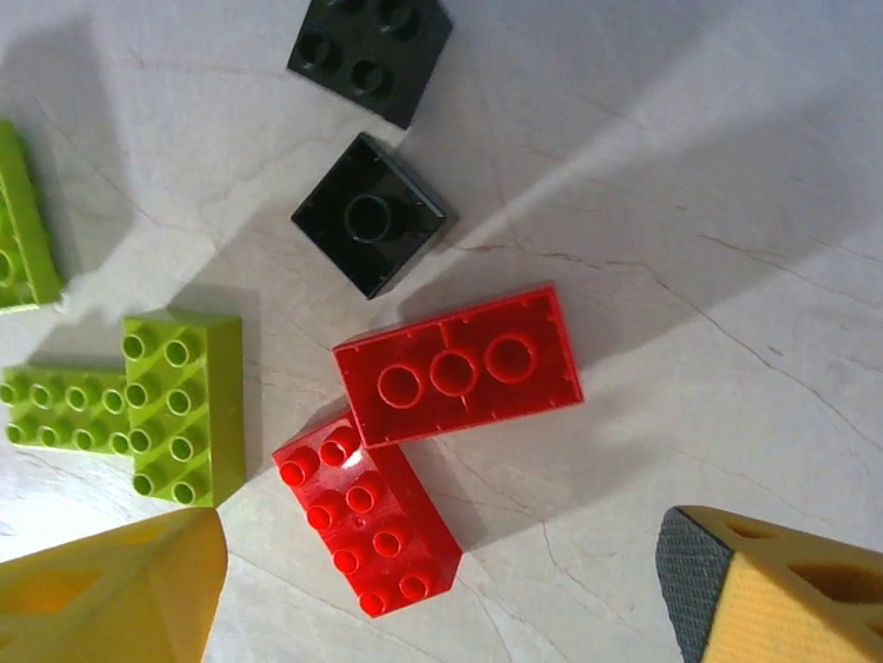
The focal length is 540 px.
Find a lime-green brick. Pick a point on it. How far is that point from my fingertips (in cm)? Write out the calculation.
Where the fingertips would meet: at (443, 538), depth ≈ 9.3 cm
Lime-green brick: at (62, 408), depth ≈ 19.9 cm
Forward = object depth - fingertip depth = 19.9 - 9.3 = 10.6 cm
Right of the fingertips ≈ -13.9 cm
Down from the fingertips ≈ -0.7 cm
Straight-line distance = √(forward² + right² + down²) = √(10.6² + (-13.9)² + (-0.7)²) = 17.5 cm
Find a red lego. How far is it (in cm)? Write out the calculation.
Position in the image: (491, 362)
Edges: (350, 402), (568, 343)
Span in the image = √((568 - 350)² + (402 - 343)²) = 226 px
Actual span ≈ 6.3 cm
Distance from the camera = focal length · actual span / span in the image = 540 · 6.3 / 226 = 15.1 cm
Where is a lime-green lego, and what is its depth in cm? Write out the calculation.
Position in the image: (182, 355)
Edges: (128, 409), (241, 407)
Span in the image = √((241 - 128)² + (409 - 407)²) = 113 px
Actual span ≈ 3.6 cm
Distance from the camera = focal length · actual span / span in the image = 540 · 3.6 / 113 = 17.2 cm
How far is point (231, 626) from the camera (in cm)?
21.6
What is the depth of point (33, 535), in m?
0.231
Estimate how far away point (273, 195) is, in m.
0.173
